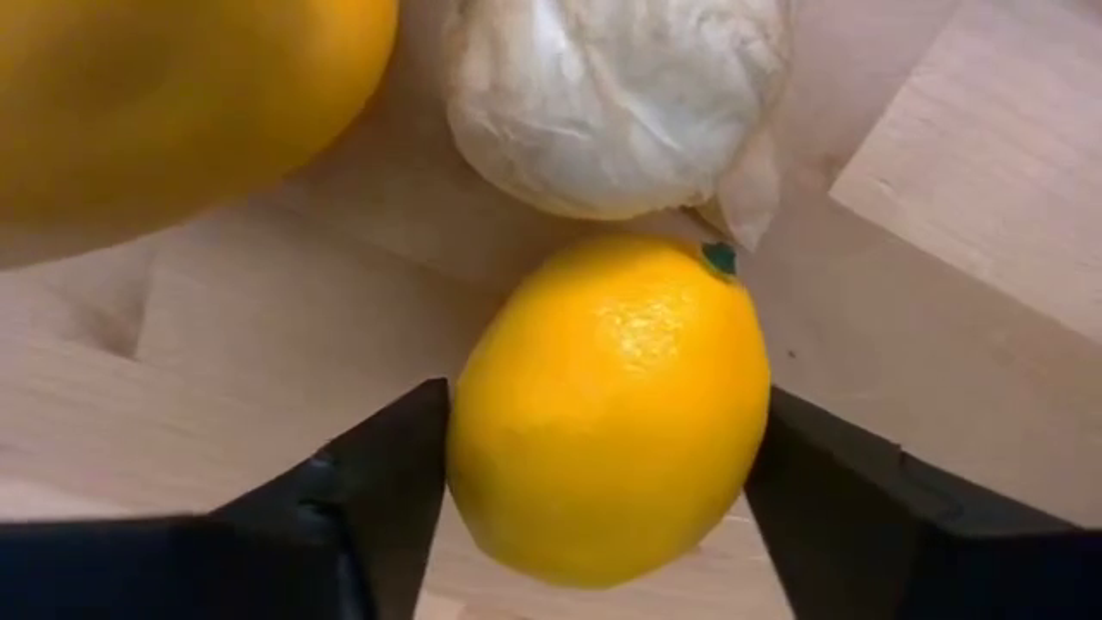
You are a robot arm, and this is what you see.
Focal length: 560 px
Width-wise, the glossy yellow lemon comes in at 4.7 centimeters.
